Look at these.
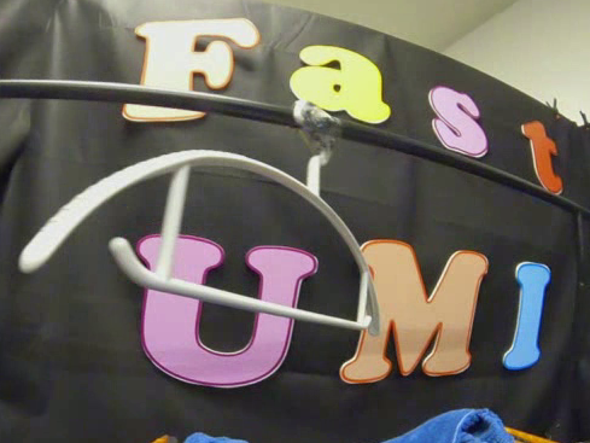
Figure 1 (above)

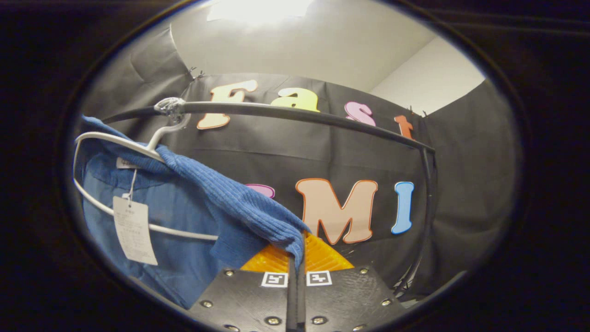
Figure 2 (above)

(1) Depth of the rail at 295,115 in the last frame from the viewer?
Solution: 0.173 metres
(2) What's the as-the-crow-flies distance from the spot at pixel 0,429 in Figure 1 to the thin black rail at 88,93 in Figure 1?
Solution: 0.642 metres
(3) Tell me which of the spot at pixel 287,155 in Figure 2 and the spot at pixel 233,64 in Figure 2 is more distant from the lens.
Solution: The spot at pixel 233,64 in Figure 2
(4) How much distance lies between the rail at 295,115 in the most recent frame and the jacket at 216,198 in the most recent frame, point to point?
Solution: 0.139 metres
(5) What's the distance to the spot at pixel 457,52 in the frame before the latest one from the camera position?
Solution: 1.999 metres
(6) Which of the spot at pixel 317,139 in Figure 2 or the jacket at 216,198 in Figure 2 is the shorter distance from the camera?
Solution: The jacket at 216,198 in Figure 2
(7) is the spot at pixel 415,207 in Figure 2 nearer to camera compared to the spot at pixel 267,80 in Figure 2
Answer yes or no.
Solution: Yes
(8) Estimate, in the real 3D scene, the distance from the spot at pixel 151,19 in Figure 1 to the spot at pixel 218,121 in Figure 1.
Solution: 0.360 metres
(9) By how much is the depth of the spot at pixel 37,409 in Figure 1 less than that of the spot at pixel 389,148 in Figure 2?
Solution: 0.178 metres
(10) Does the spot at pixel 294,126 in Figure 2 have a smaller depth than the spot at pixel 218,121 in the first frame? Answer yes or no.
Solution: Yes
